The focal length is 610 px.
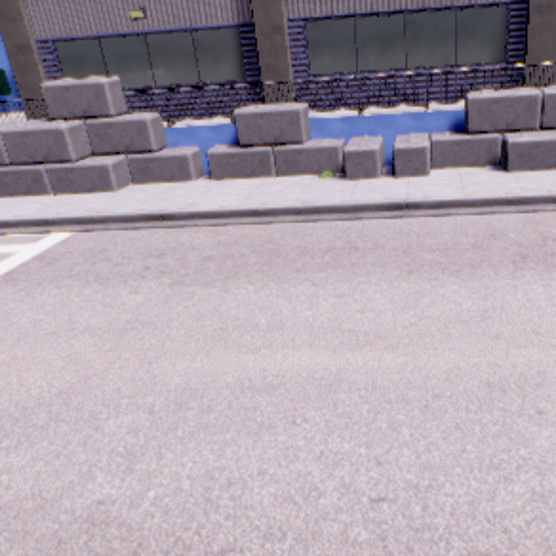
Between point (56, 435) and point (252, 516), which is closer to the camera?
point (252, 516)

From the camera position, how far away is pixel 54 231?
16.4 metres

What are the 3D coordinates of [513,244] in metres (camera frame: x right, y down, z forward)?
(4.59, -0.61, 11.72)

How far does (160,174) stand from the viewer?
1988cm

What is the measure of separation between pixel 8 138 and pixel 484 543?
724 inches

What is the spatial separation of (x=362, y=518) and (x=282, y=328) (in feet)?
14.6

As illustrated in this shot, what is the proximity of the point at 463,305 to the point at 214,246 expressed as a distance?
6.28 meters

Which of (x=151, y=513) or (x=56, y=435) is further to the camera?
(x=56, y=435)

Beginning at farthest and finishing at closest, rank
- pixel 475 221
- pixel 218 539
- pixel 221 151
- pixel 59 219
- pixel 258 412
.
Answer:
pixel 221 151
pixel 59 219
pixel 475 221
pixel 258 412
pixel 218 539

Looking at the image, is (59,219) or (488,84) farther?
(488,84)

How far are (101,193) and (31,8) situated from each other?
6622 mm

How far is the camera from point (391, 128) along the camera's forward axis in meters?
18.9

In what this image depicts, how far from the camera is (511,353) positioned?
7.55 meters

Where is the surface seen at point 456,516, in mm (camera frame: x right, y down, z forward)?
(1537, 2064, 4846)

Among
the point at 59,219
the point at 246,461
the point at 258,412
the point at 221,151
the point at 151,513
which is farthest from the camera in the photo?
the point at 221,151

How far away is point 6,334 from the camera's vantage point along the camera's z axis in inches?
406

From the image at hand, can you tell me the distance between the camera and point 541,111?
668 inches

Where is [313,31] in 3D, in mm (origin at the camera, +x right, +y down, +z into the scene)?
(1244, -7149, 20378)

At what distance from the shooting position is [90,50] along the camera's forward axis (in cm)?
2210

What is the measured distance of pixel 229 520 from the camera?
17.2ft

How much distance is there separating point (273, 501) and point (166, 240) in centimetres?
994

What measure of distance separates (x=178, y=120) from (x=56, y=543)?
1826cm

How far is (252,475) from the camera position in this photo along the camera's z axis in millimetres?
5857
